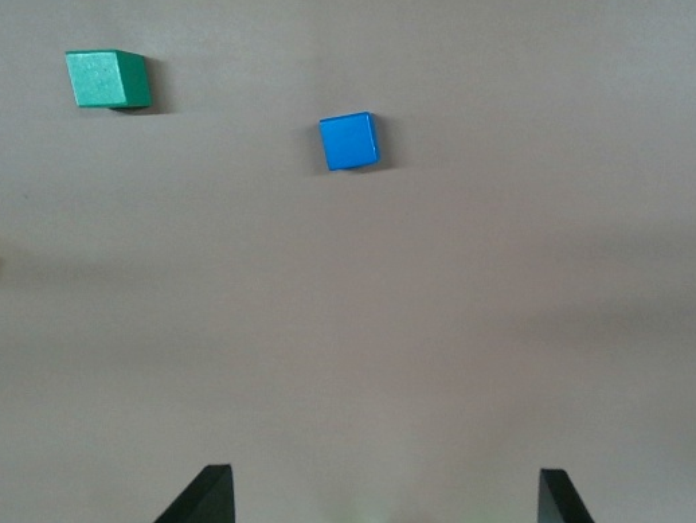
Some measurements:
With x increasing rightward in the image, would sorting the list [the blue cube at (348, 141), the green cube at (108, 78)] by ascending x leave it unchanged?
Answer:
No.
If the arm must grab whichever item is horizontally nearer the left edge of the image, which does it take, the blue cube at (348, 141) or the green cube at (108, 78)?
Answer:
The green cube.
